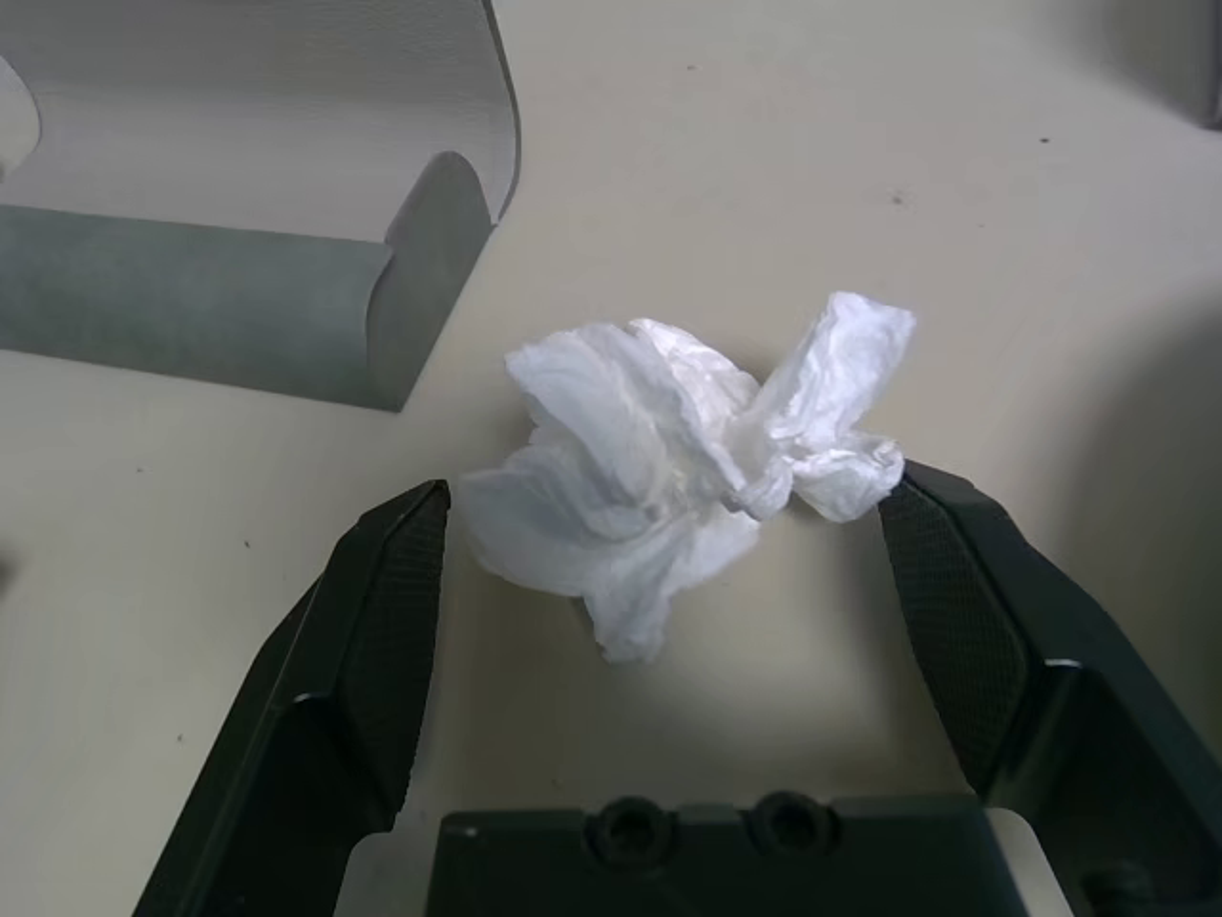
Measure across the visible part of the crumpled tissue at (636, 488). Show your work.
Actual span ≈ 6.8 cm
Opposite edges: (463, 511), (902, 454)
Apparent span = sqrt((902 - 463)^2 + (511 - 454)^2) = 443 px
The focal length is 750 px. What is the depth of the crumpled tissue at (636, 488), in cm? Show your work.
Depth = focal length * actual span / apparent span = 750 * 6.8 / 443 = 11.5 cm
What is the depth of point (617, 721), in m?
0.116
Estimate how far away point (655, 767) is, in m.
0.112
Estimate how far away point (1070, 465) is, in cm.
14.2
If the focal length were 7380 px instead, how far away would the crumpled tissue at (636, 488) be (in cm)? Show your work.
Depth = focal length * actual span / apparent span = 7380 * 6.8 / 443 = 113.3 cm
